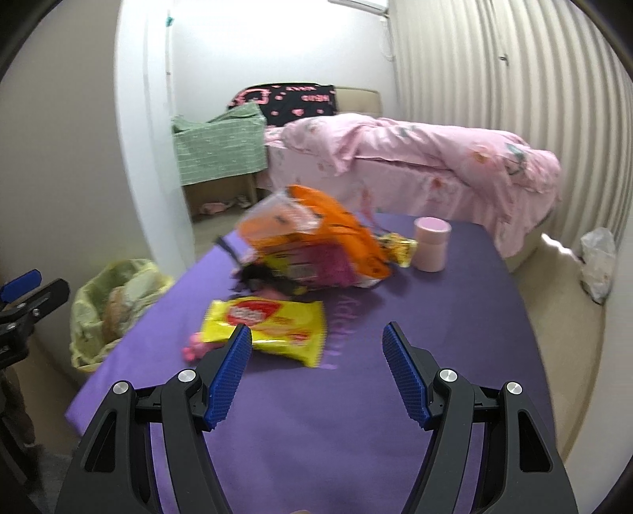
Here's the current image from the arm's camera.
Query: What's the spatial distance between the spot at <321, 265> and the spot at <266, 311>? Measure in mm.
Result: 82mm
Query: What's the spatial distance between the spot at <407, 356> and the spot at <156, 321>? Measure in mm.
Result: 346mm
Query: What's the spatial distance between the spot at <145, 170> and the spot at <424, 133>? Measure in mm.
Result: 767mm
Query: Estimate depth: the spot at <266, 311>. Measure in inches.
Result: 10.3in
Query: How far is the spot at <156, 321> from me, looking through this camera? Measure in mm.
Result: 298mm
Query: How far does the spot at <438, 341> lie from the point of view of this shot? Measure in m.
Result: 0.236m
